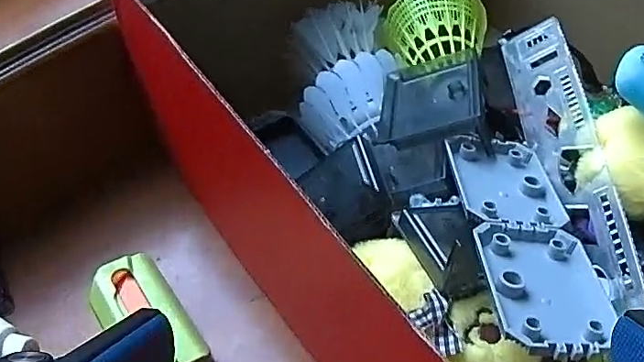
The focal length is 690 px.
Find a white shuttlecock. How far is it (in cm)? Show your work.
Location: (326, 35)
Endpoints: (294, 52), (380, 13)
Span in pixels = sqrt((380 - 294)^2 + (52 - 13)^2) = 94 px
Actual span: about 5.7 cm
Depth = focal length * actual span / span in pixels = 690 * 5.7 / 94 = 41.8 cm
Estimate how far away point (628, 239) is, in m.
0.275
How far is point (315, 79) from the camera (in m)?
0.394
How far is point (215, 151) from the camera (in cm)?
28.8
